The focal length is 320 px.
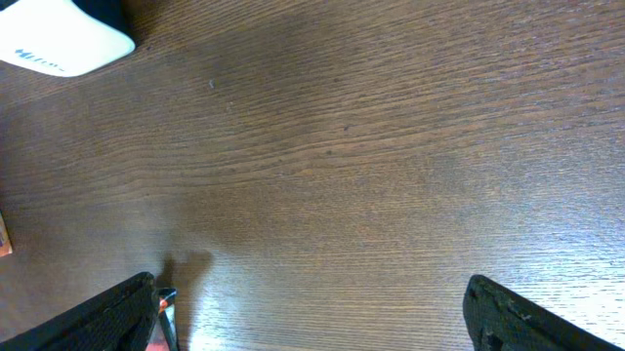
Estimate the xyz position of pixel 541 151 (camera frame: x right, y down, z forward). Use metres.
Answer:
(0.127, -0.013, 0.172)

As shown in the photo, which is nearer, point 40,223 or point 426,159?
point 426,159

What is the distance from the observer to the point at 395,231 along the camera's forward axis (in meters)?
0.205

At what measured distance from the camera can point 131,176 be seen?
0.270m

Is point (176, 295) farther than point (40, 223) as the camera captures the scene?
No

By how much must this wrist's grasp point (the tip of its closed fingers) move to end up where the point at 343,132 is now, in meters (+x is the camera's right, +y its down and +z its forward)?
(0.022, -0.062, 0.111)

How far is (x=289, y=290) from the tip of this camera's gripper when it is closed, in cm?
15.2

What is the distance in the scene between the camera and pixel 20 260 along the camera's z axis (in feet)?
1.111

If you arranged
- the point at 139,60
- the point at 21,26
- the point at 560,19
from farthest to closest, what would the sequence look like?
the point at 139,60 > the point at 21,26 > the point at 560,19

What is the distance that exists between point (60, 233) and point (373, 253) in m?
0.307

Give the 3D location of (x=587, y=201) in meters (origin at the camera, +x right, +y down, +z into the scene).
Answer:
(0.150, 0.015, 0.169)

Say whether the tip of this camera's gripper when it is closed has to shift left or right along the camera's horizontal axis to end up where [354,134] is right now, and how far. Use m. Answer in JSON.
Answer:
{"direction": "right", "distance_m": 0.029}

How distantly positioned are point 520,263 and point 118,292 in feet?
0.664

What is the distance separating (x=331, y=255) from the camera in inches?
8.71

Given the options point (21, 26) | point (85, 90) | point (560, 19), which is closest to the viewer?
point (560, 19)

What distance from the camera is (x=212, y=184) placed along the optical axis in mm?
244

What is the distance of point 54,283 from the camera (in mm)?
326

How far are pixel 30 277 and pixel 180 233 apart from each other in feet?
0.707

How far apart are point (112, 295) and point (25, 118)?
33.0 centimetres

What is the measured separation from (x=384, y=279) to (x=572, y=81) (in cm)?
15.5

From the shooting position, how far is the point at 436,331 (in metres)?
0.206

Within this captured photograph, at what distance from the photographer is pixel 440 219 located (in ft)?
0.638

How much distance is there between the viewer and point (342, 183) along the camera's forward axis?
21.1cm

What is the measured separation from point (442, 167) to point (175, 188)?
0.659 ft

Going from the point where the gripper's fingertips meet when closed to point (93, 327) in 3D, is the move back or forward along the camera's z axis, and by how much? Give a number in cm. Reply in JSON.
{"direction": "back", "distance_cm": 2.7}

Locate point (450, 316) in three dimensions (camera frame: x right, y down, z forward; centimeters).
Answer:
(9.0, 9.1, 20.1)

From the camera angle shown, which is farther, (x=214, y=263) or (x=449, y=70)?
(x=214, y=263)
